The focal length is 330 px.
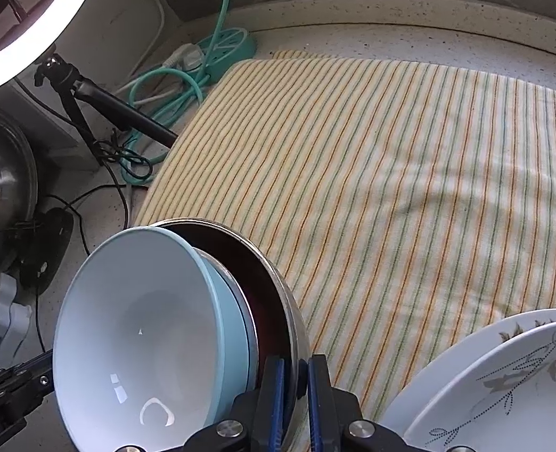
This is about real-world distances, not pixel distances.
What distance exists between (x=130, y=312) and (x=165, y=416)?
0.054 metres

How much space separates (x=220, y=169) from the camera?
0.894ft

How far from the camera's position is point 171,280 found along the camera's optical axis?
0.142 m

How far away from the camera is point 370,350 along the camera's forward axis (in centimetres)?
16.5

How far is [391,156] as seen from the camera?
0.220 m

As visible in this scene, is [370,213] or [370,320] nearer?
[370,320]

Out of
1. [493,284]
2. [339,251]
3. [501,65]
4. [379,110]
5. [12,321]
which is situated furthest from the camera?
[12,321]

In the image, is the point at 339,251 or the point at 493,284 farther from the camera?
the point at 339,251

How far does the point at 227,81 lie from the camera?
336 millimetres

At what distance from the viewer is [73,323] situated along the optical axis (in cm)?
14.1

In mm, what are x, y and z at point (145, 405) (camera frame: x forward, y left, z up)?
(132, 66, -83)

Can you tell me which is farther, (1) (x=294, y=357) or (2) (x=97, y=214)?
(2) (x=97, y=214)

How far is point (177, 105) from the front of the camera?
1.299 feet

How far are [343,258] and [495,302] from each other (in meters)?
0.095

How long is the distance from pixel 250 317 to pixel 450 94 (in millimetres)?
239

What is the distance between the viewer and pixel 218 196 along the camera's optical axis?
0.258m

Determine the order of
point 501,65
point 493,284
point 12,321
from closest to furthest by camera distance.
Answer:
point 493,284, point 501,65, point 12,321

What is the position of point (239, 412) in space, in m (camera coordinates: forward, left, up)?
(0.084, 0.012, -0.053)

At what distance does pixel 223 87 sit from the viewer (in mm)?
333

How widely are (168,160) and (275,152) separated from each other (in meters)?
0.111

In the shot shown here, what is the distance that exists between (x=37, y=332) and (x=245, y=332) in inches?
15.45

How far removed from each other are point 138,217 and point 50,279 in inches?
8.19

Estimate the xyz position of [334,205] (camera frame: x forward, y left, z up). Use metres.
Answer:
(0.213, -0.037, 0.014)
